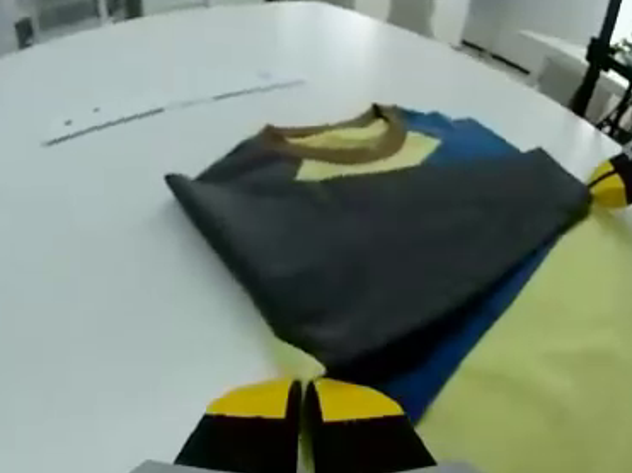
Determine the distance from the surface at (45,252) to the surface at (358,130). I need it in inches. The surface at (358,130) lies at a distance from the surface at (45,252) of about 10.3 inches.
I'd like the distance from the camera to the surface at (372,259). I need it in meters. The camera sees the surface at (372,259) at a depth of 0.194 meters.
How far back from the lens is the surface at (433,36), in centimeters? Along the camera's viewing axis, the surface at (433,36) is 354.1 centimeters out.
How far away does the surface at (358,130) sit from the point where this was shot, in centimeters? The depth of the surface at (358,130) is 30.6 centimeters.
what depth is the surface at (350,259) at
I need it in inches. The camera sees the surface at (350,259) at a depth of 7.6 inches.
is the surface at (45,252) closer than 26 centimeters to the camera Yep.
